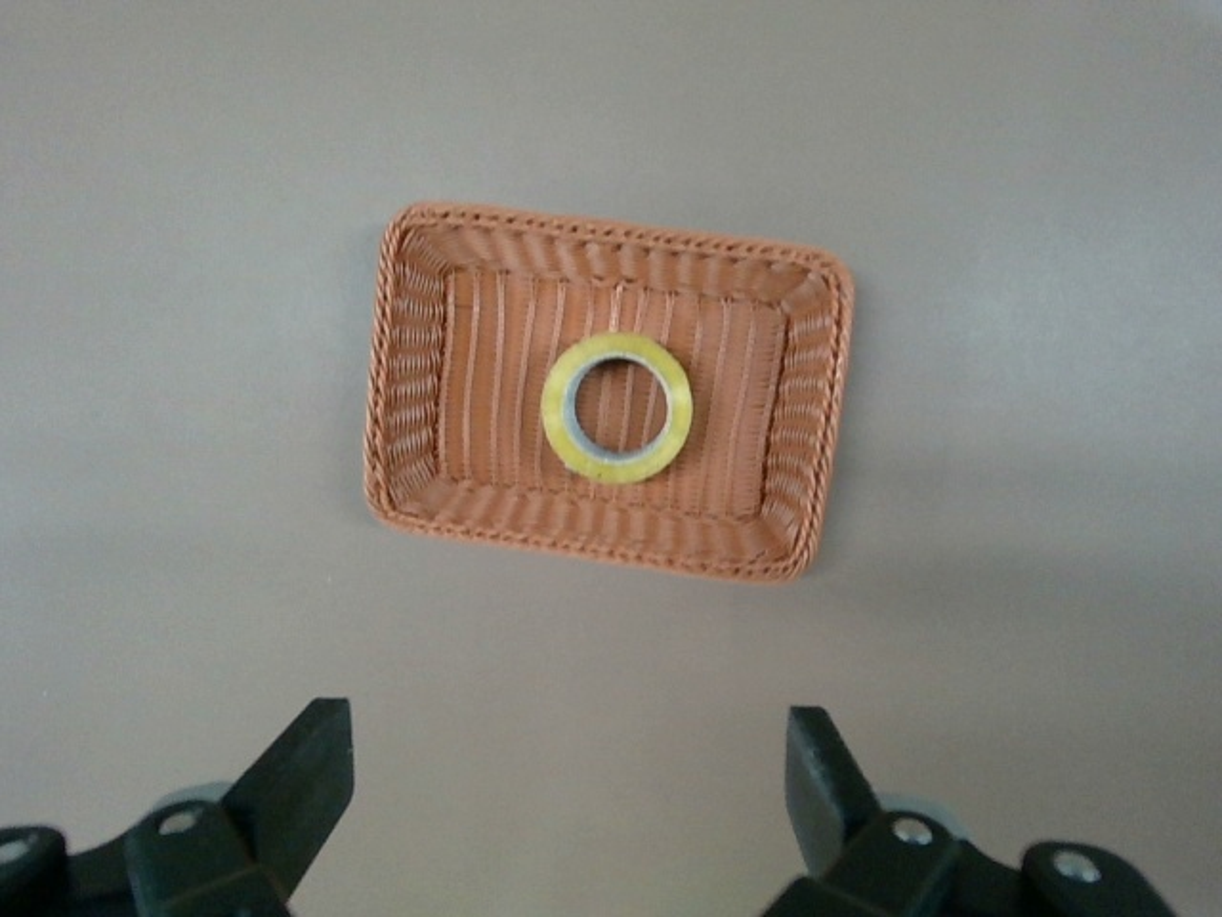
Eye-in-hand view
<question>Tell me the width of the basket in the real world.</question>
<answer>approx. 0.241 m</answer>
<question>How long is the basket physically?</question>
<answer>approx. 0.345 m</answer>
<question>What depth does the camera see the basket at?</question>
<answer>approx. 0.582 m</answer>
